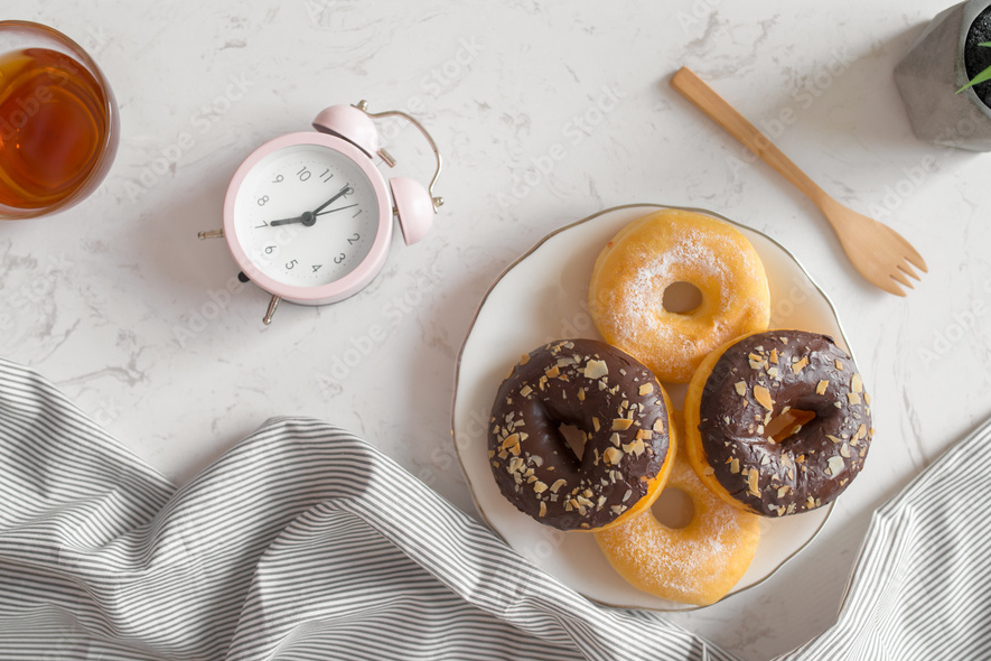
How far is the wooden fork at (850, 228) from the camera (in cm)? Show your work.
Edge pixels: (686, 67), (910, 287)
Actual size ≈ 15.9 cm
Apparent size = sqrt((910 - 686)^2 + (287 - 67)^2) = 314 px
Focal length ≈ 1430 px
Depth = focal length * actual size / apparent size = 1430 * 15.9 / 314 = 72.4 cm
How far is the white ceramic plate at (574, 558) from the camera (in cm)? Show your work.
Edge pixels: (658, 204), (658, 612)
Actual size ≈ 20.2 cm
Apparent size = 612 - 204 = 408 px
Depth = focal length * actual size / apparent size = 1430 * 20.2 / 408 = 70.8 cm
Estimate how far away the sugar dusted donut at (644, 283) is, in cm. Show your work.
Edge pixels: (588, 296), (770, 296)
Actual size ≈ 8.7 cm
Apparent size = 770 - 588 = 182 px
Depth = focal length * actual size / apparent size = 1430 * 8.7 / 182 = 68.4 cm
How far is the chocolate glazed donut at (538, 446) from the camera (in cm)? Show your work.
Edge pixels: (578, 339), (578, 530)
Actual size ≈ 9.0 cm
Apparent size = 530 - 339 = 191 px
Depth = focal length * actual size / apparent size = 1430 * 9.0 / 191 = 67.4 cm
